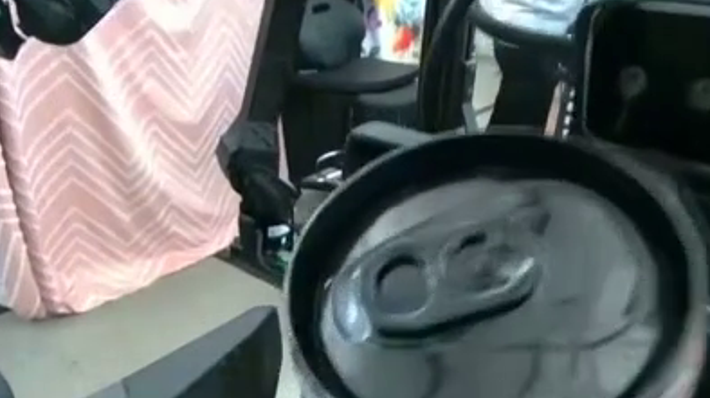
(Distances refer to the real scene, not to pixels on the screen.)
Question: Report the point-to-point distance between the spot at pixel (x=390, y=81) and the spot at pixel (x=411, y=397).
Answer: approximately 2.51 m

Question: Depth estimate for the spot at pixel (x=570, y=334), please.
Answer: approximately 0.08 m

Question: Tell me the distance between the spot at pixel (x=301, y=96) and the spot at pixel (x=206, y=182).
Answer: approximately 0.72 m

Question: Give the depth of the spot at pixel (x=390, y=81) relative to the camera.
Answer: approximately 2.52 m

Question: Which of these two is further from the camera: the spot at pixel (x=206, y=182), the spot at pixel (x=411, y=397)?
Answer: the spot at pixel (x=206, y=182)

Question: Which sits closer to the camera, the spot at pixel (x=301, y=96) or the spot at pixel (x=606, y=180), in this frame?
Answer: the spot at pixel (x=606, y=180)

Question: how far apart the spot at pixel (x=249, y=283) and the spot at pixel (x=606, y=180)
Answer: approximately 2.21 m

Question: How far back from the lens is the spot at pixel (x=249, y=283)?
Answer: approximately 2.23 m

